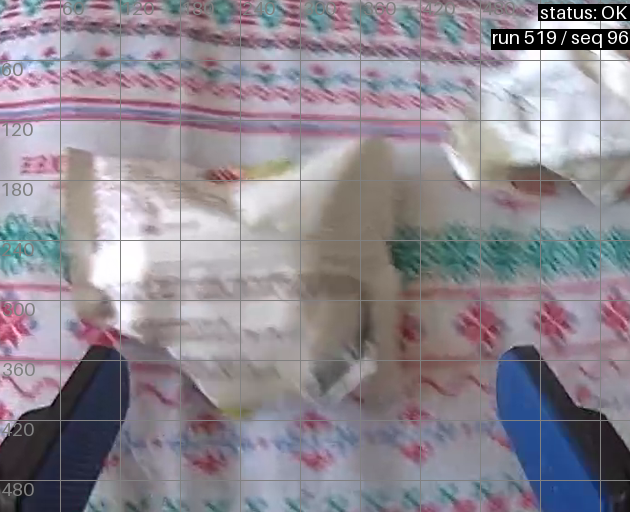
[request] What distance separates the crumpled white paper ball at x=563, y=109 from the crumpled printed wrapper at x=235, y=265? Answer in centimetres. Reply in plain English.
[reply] A string stretched from the crumpled white paper ball at x=563, y=109 to the crumpled printed wrapper at x=235, y=265 would measure 10.6 cm.
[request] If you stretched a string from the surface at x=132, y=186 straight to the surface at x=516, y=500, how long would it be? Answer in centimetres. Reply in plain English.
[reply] The surface at x=132, y=186 and the surface at x=516, y=500 sit about 14.5 cm from each other.
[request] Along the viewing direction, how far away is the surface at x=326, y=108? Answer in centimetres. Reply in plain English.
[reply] The z-distance from the camera to the surface at x=326, y=108 is 18.2 cm.
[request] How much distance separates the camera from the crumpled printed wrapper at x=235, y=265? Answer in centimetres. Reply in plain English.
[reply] The camera is separated from the crumpled printed wrapper at x=235, y=265 by 13.6 cm.
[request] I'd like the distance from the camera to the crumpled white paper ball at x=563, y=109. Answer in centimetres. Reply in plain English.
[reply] The depth of the crumpled white paper ball at x=563, y=109 is 15.3 cm.
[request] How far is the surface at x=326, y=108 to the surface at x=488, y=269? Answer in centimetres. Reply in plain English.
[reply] The straight-line distance between the surface at x=326, y=108 and the surface at x=488, y=269 is 7.5 cm.
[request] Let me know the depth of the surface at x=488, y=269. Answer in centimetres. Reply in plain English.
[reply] The distance from the camera to the surface at x=488, y=269 comes out to 17.4 cm.
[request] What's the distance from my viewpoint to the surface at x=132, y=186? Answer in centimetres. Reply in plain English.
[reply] Looking through the camera, the surface at x=132, y=186 is about 14.5 cm away.
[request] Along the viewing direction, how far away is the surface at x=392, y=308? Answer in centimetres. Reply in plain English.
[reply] From the viewpoint of this photo, the surface at x=392, y=308 is 16.1 cm away.
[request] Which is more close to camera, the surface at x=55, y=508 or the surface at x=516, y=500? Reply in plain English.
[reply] Comparing the surface at x=55, y=508 with the surface at x=516, y=500, the nearer to the camera is the surface at x=55, y=508.
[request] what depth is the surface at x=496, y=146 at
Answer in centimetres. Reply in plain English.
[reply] Relative to the camera, the surface at x=496, y=146 sits at a depth of 16.4 cm.
